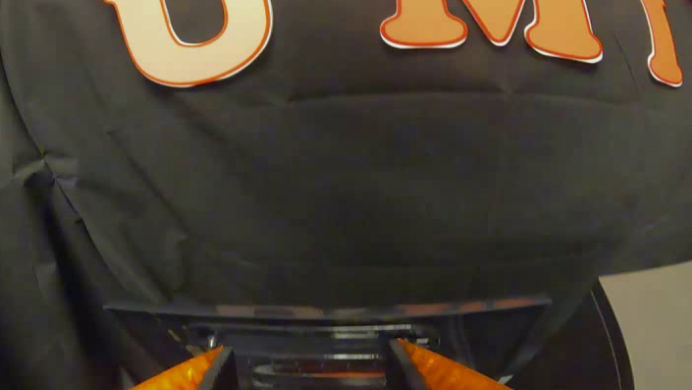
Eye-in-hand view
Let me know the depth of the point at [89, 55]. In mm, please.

About 423 mm.

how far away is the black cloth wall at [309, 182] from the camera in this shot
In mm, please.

About 574 mm.

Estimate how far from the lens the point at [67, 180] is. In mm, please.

About 485 mm.

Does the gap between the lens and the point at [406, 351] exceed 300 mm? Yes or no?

No.

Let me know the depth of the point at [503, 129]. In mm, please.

About 467 mm.

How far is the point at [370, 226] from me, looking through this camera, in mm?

About 617 mm.

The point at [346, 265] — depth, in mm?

About 692 mm.

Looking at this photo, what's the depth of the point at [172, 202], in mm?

About 642 mm.

